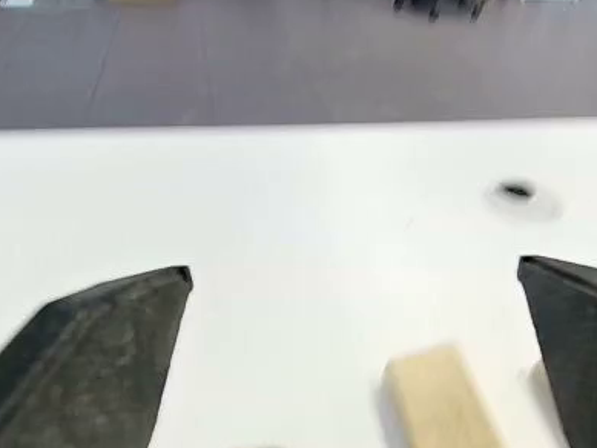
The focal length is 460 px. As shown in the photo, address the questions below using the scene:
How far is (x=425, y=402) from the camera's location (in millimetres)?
214

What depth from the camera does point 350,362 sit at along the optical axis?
0.805 feet

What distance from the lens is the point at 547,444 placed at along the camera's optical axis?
21.0 centimetres

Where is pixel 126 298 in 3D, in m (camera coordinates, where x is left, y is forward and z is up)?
(0.028, 0.077, -0.012)

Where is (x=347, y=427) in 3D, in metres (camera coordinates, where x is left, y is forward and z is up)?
(-0.024, 0.216, -0.098)

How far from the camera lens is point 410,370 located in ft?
0.740

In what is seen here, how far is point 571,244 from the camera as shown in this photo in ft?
1.088

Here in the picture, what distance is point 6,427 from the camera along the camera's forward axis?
5.2cm

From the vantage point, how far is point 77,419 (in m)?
0.061

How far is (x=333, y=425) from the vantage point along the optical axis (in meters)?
0.216

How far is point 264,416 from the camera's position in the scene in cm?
22.0

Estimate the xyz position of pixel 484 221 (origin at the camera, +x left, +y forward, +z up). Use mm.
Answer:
(-143, 349, 2)
